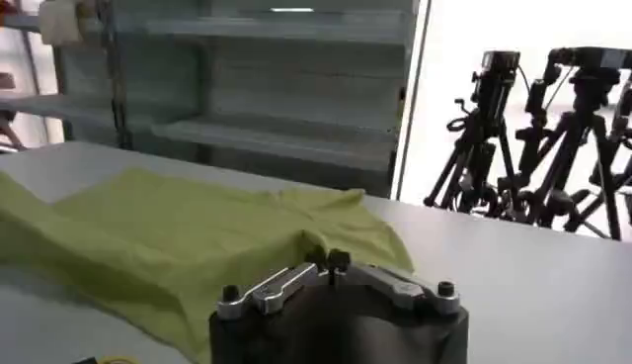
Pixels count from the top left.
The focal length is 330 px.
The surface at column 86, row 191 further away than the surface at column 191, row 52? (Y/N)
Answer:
N.
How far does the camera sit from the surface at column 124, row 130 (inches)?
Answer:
About 45.5 inches.
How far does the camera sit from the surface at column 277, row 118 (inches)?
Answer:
About 57.1 inches.
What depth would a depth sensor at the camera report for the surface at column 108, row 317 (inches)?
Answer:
About 11.4 inches.
